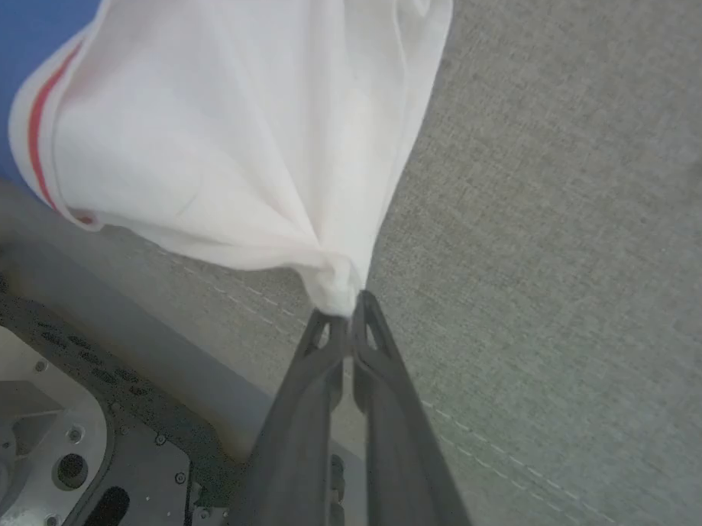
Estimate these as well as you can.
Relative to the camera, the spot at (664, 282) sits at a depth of 4.0 inches.
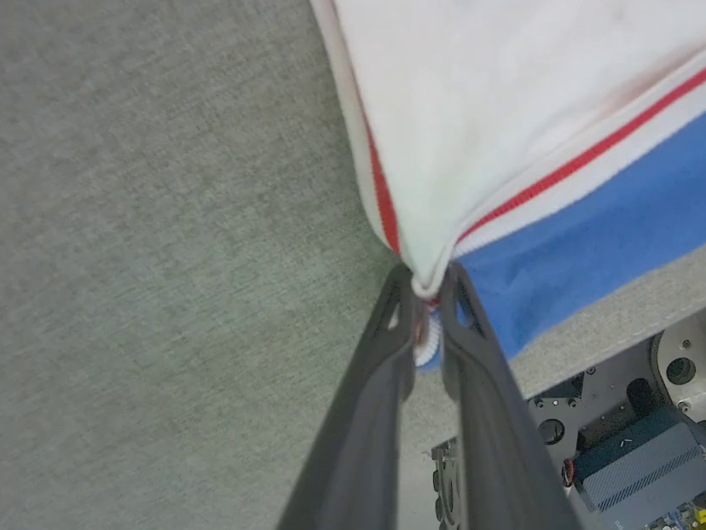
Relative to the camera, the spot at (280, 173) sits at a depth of 4.2 inches.
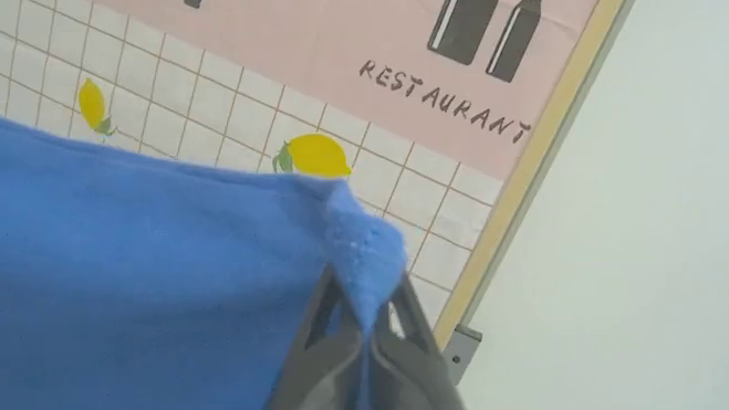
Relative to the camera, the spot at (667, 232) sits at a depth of 26.9 inches.
